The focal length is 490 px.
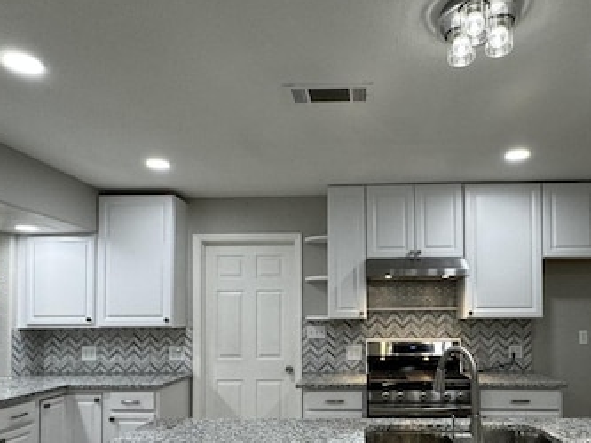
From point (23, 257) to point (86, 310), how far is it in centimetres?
66

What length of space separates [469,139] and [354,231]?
1.14 metres

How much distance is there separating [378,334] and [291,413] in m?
0.98

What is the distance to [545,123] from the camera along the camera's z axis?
2482 mm

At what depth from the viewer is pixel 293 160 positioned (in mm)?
3175

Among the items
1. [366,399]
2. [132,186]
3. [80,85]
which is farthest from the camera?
[132,186]

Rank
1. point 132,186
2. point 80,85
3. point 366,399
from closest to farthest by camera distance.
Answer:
point 80,85 < point 366,399 < point 132,186

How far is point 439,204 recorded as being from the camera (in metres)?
3.55

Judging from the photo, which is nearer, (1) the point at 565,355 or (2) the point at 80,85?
(2) the point at 80,85

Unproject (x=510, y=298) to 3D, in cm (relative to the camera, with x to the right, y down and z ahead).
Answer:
(156, 57, 335)

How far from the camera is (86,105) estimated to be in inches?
97.2

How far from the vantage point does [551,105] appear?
2.28 m

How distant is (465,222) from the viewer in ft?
11.5

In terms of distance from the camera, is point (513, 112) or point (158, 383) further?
point (158, 383)

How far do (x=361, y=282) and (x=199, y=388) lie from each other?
165cm

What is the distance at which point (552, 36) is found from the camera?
68.1 inches

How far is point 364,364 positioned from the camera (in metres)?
3.73

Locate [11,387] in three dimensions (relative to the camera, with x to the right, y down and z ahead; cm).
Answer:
(-187, 113, 336)

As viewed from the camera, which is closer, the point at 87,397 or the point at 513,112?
the point at 513,112

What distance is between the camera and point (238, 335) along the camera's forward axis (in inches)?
161

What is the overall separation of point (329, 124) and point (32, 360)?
318 cm

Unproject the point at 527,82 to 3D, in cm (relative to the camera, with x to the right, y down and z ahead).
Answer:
(98, -56, 206)

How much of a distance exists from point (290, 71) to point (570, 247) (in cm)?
251
